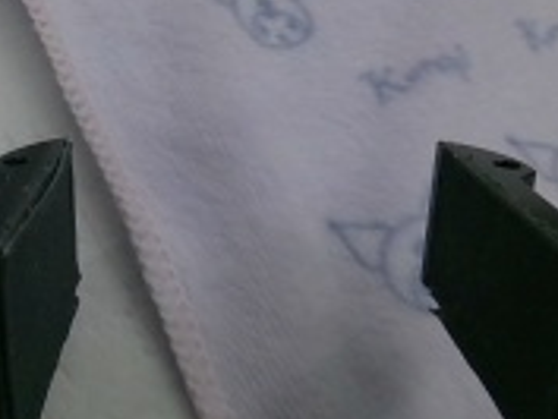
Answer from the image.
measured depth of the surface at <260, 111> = 0.136 m.
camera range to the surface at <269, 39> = 0.146 m.
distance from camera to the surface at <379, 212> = 0.135 m.
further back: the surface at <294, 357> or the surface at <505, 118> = The surface at <505, 118>.
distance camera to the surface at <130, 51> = 0.130 m.
